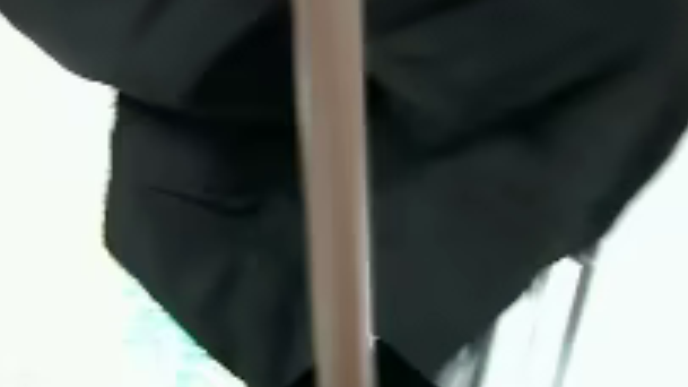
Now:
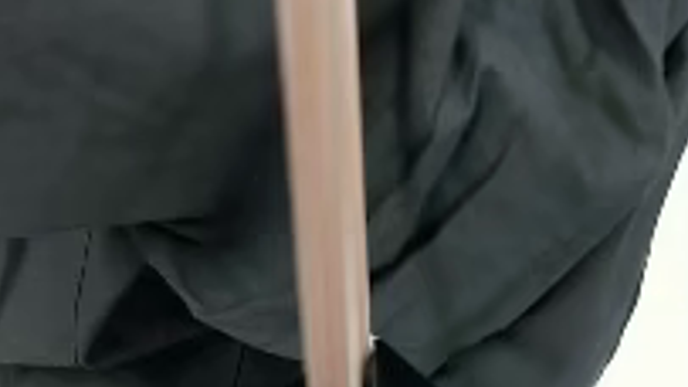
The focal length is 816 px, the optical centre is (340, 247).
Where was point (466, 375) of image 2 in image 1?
[474, 154]
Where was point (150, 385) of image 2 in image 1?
[224, 154]
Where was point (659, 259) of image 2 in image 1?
out of view
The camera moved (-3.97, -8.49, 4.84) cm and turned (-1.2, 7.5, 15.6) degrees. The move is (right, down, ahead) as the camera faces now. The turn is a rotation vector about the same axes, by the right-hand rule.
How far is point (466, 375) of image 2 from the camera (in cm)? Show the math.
In image 1: (474, 154)
Lens distortion: small
Without the rotation = (474, 154) rotated by (1.2, -7.5, -15.6) degrees = (336, 120)
Disparity in y = 120 - 375 = -255 px
Pixels from centre = 120 - 247 = -127 px
Depth = (focal length × move down - pixels from centre × move ahead) / disparity = (816 × (-8.49) - (-127) × 4.84) / (-255) = (-6927.84 - (-614.68)) / (-255) = -6313.16 / (-255) = 24.8 cm
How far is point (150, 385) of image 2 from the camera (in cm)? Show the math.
In image 1: (224, 154)
Lens distortion: small
Without the rotation = (224, 154) rotated by (1.2, -7.5, -15.6) degrees = (89, 184)
Disparity in y = 184 - 385 = -201 px
Pixels from centre = 184 - 247 = -63 px
Depth = (focal length × move down - pixels from centre × move ahead) / disparity = (816 × (-8.49) - (-63) × 4.84) / (-201) = (-6927.84 - (-304.92)) / (-201) = -6622.92 / (-201) = 32.9 cm
